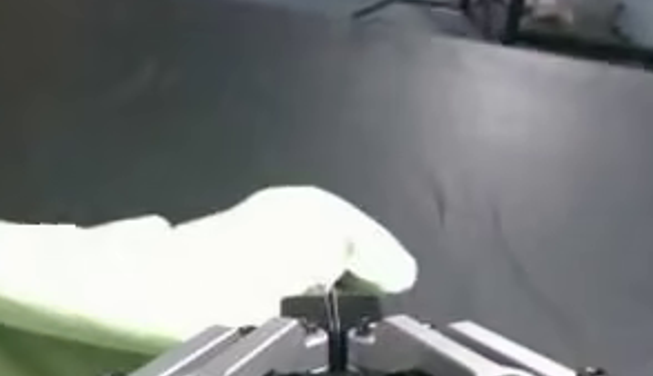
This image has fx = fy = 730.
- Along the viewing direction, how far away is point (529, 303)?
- About 327 mm.
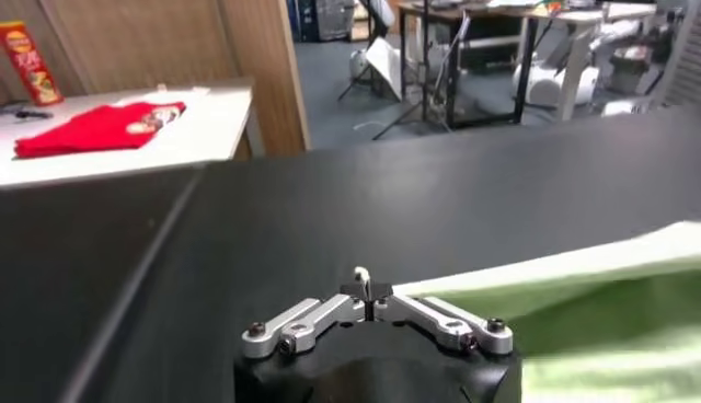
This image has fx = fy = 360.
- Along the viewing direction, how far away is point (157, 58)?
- About 1189 mm.
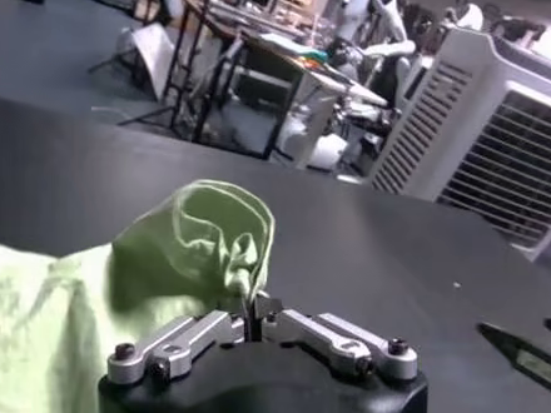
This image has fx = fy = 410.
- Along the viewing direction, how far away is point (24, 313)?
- About 236 mm.
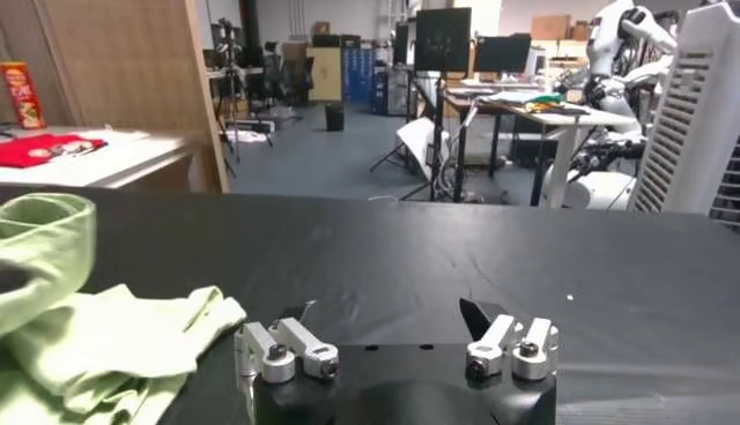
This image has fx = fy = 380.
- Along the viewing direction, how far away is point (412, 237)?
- About 531 mm.
